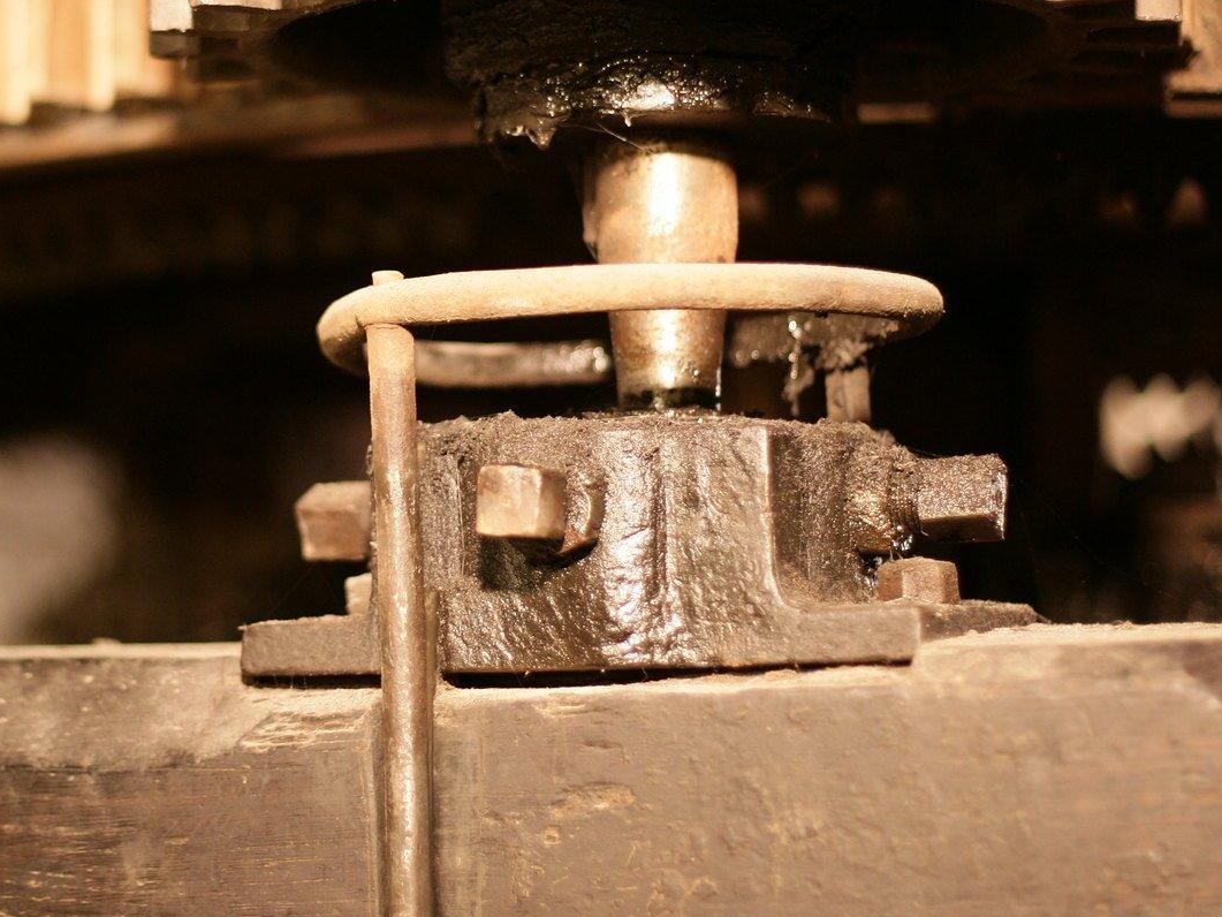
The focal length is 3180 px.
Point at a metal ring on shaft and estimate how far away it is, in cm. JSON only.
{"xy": [627, 297], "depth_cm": 125.6}
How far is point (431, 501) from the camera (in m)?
1.280
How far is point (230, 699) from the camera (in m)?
1.297
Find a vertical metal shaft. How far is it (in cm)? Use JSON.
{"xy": [662, 230], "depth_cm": 134.0}
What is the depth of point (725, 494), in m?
1.237
